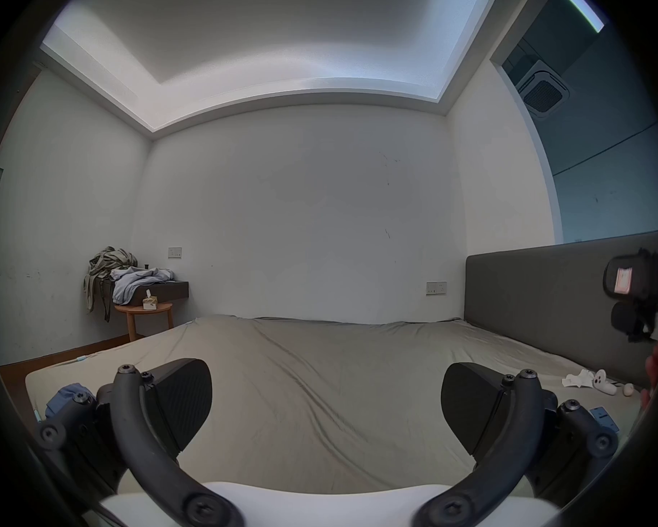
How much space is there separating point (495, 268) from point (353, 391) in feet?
3.659

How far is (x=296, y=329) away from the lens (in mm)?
1247

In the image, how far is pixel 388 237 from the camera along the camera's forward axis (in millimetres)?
1446

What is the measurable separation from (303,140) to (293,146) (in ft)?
0.327

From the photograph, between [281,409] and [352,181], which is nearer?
[281,409]

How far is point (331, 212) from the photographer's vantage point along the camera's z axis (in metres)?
1.471

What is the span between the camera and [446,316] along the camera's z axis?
1.403m

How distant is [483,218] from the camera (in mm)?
1179

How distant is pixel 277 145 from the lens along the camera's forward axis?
150.5 cm

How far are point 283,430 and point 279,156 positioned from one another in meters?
1.725

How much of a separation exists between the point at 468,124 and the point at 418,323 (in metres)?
1.632

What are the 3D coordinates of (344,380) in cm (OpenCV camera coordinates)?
(5.3, 41.4, 64.9)

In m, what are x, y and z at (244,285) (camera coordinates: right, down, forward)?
(-0.651, 0.172, 1.488)

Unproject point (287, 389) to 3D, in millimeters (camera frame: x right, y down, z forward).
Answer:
(-133, 408, 576)

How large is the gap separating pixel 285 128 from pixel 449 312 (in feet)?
6.691

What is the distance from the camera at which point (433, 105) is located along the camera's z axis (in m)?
1.348

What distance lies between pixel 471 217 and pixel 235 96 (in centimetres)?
237.9

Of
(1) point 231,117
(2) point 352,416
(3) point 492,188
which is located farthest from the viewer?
(1) point 231,117

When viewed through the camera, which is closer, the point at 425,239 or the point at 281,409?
the point at 281,409

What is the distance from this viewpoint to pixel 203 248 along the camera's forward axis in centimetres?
150.7

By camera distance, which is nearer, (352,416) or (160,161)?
(352,416)

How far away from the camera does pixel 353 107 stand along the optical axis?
1488mm

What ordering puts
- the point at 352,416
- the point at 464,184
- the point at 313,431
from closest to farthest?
the point at 313,431, the point at 352,416, the point at 464,184
